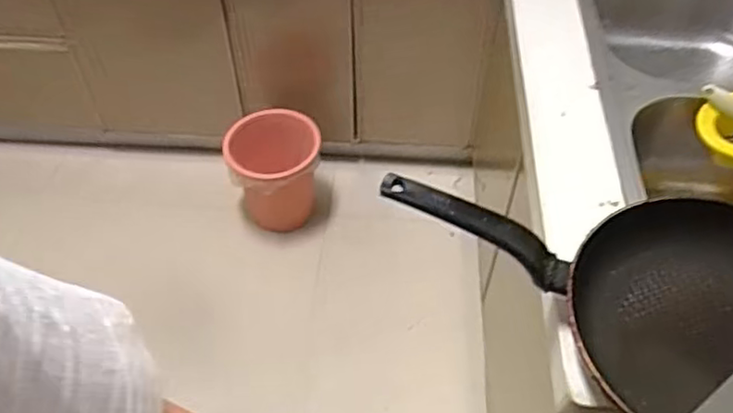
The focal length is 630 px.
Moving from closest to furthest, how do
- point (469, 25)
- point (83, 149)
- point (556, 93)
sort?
point (556, 93)
point (469, 25)
point (83, 149)

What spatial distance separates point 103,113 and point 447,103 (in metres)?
0.941

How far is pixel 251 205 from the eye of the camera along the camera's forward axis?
170.8 centimetres

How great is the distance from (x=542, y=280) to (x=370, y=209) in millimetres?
1203

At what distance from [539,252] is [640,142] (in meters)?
0.402

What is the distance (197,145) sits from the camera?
180.5 centimetres

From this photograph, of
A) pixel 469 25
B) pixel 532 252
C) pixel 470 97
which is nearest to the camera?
pixel 532 252

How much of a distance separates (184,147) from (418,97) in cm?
69.5

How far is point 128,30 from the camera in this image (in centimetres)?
154.7

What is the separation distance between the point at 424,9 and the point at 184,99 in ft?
2.253

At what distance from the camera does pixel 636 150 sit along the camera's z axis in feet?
2.957

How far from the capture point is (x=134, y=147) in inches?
72.45

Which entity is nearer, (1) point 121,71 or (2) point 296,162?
(2) point 296,162

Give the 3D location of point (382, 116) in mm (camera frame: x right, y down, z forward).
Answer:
(44, -245, 1708)

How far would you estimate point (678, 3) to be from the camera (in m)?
1.111

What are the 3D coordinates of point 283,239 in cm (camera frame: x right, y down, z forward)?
(-22.4, 8.9, 170.5)

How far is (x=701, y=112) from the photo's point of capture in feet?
2.701

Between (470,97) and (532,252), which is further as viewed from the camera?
(470,97)

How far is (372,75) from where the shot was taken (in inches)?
63.87

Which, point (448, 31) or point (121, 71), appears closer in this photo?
point (448, 31)

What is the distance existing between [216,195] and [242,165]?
33.0 cm

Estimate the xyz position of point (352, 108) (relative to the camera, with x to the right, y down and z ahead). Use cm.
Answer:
(-3.9, -26.6, 171.1)

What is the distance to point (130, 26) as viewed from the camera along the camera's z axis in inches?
60.59
